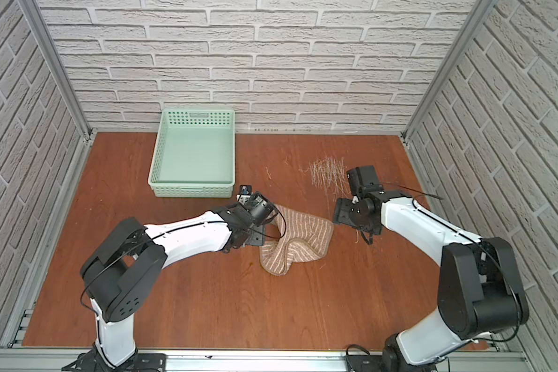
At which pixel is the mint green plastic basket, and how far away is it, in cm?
(195, 153), 117.4 cm
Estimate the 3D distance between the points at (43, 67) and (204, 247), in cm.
77.7
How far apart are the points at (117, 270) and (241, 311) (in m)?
0.447
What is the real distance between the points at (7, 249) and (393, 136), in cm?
125.9
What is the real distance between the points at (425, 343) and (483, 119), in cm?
63.1
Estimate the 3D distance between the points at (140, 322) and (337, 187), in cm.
69.3
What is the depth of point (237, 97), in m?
1.158
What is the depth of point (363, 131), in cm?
126.1
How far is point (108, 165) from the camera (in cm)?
114.3
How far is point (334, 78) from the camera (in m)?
1.096
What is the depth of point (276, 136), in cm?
122.2
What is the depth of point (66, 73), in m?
1.078
